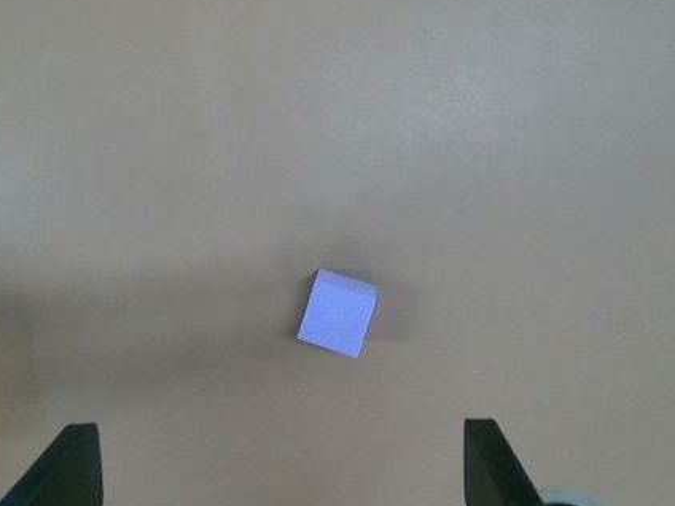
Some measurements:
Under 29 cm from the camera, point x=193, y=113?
no
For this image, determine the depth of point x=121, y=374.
approx. 65.9 cm
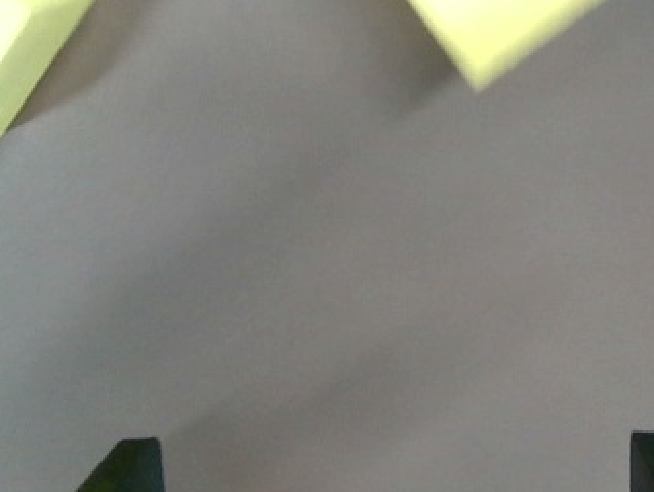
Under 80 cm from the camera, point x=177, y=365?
yes
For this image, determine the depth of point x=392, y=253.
approx. 29.4 cm
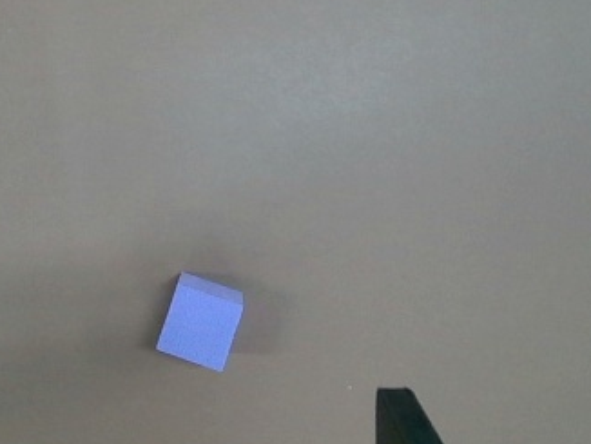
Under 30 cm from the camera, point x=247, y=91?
no
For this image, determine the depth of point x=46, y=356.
approx. 65.0 cm
